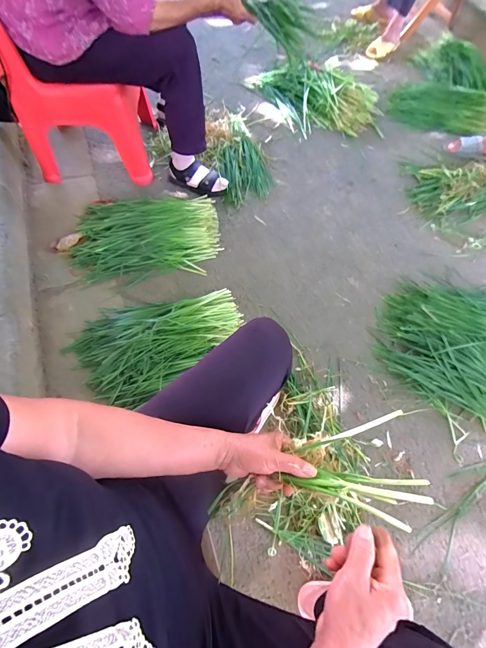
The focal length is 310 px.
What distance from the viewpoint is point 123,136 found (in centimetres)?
113.6

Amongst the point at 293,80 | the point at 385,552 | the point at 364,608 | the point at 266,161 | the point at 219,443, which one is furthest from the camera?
the point at 293,80

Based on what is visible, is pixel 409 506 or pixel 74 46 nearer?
pixel 409 506

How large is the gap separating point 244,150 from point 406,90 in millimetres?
959

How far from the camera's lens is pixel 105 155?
1326 millimetres

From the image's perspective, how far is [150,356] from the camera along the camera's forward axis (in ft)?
2.674

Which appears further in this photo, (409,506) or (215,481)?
(409,506)

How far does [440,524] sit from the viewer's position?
726 millimetres

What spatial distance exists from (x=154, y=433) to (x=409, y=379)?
810mm

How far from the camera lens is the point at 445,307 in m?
1.000

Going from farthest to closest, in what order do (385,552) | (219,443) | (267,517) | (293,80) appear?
(293,80) → (267,517) → (219,443) → (385,552)

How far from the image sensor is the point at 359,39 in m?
1.907

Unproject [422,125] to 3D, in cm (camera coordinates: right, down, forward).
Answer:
(85.0, -93.3, 156.1)

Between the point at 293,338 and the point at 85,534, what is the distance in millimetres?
786

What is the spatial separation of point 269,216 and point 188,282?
420 millimetres

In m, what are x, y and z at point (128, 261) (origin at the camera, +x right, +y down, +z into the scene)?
(-0.375, -0.196, 1.003)

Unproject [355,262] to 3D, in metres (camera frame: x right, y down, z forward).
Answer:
(0.393, -0.210, 1.119)

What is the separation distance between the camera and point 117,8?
84.9 centimetres

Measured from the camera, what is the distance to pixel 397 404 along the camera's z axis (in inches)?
34.18

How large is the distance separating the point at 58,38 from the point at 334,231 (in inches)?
39.28

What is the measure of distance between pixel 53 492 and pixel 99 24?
43.99 inches

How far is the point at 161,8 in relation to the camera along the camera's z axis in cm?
80.2

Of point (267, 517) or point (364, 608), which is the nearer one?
point (364, 608)
